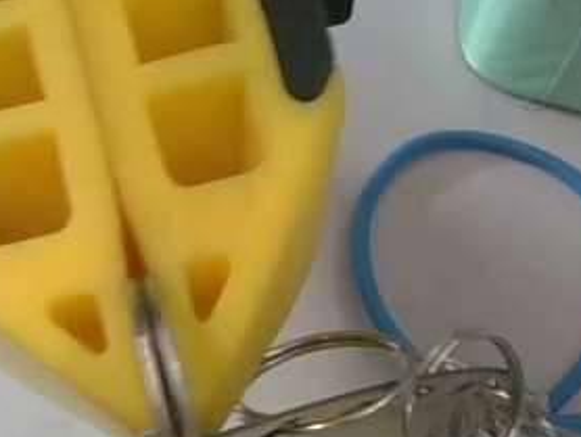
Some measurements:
How far into the scene is point x=490, y=277, counting from the camera (m)? Number only. 0.392
What's the distance from my viewpoint to the blue stethoscope at x=494, y=274 (m)? Number only. 0.393
Find how much deeper point x=40, y=412 is than point x=233, y=172 in this image. Give it in m. Number only. 0.223
